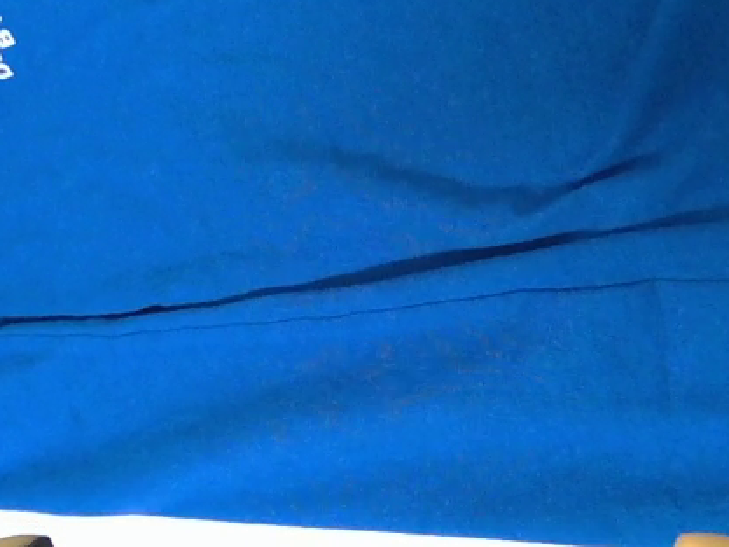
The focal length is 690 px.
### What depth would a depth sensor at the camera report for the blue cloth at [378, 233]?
214 millimeters

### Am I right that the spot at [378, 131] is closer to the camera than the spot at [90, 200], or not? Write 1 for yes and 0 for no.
1

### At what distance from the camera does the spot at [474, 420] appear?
203 millimeters

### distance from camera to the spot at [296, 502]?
236 millimeters

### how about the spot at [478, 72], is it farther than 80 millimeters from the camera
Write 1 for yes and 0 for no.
1

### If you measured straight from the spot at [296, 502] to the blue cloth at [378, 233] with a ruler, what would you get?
99 millimeters

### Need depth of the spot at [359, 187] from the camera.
215 millimeters

